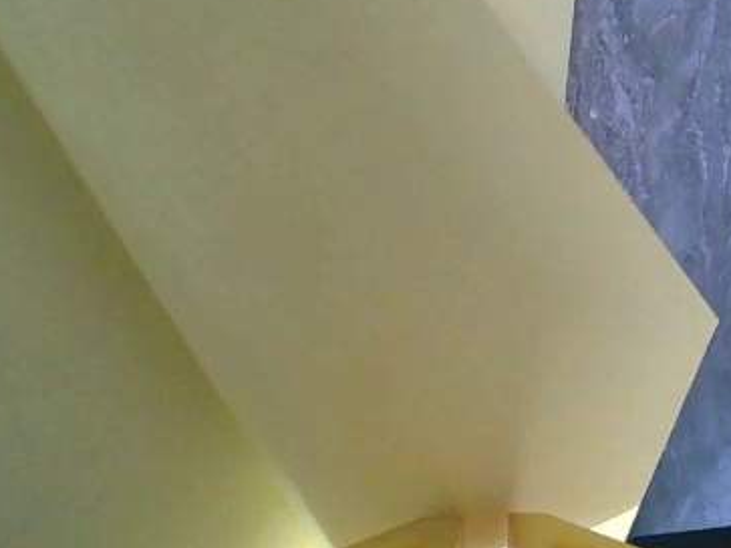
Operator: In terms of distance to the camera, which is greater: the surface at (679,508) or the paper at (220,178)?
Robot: The surface at (679,508), I'd say.
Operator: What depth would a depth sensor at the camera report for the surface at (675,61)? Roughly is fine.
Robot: The depth is 12 cm.
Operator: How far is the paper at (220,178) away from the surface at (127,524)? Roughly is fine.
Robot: About 4 cm apart.
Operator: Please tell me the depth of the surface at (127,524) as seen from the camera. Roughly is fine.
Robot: About 8 cm from the camera.
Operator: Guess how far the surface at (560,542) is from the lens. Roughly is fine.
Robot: Around 8 cm.
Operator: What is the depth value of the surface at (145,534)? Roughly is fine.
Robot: The camera is 9 cm from the surface at (145,534).
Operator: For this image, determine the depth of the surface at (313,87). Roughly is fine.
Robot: Estimated at 7 cm.
